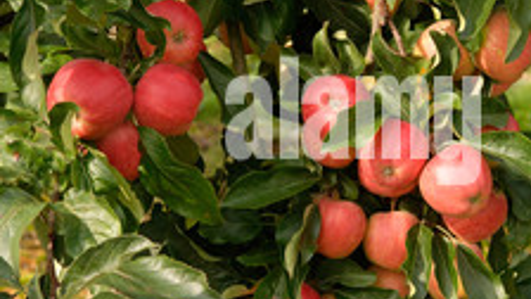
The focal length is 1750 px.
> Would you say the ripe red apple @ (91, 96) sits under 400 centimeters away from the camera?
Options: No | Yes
Yes
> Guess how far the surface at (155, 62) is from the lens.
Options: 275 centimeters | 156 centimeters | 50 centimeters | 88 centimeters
156 centimeters
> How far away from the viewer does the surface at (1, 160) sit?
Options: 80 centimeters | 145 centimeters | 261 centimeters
145 centimeters
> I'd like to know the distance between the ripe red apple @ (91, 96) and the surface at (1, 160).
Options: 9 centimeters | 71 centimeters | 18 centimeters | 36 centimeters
9 centimeters
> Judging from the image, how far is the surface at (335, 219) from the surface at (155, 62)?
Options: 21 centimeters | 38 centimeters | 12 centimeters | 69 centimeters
21 centimeters
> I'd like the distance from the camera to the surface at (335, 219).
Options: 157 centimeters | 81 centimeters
157 centimeters
